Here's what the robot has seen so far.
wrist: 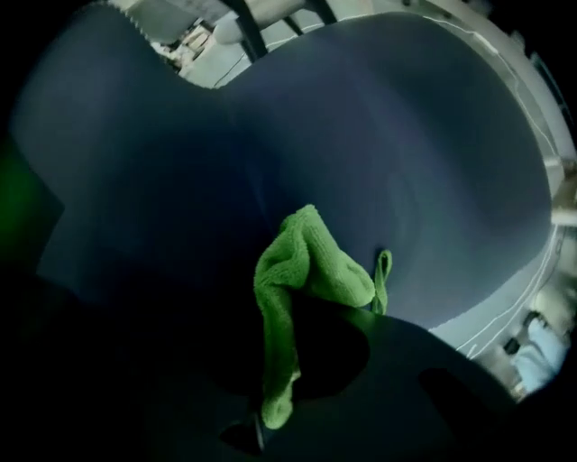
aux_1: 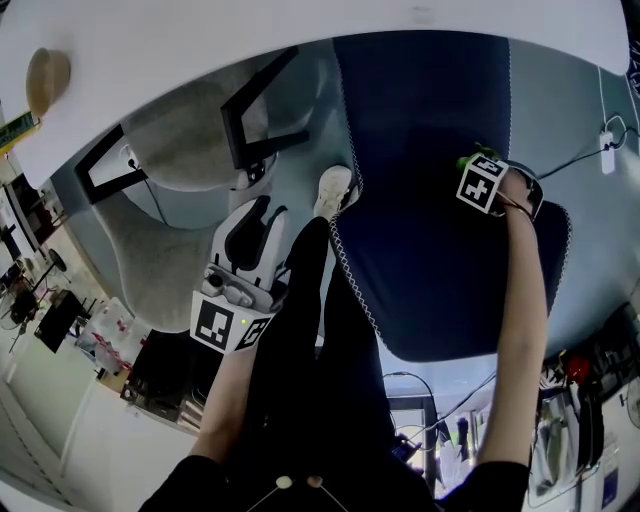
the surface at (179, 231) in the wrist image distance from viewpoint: 5 in
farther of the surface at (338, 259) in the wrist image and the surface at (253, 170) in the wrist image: the surface at (253, 170) in the wrist image
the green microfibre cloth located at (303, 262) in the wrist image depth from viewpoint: 4 in
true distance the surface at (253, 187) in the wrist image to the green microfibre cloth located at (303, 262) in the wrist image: 3 in
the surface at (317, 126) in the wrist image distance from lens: 4 in
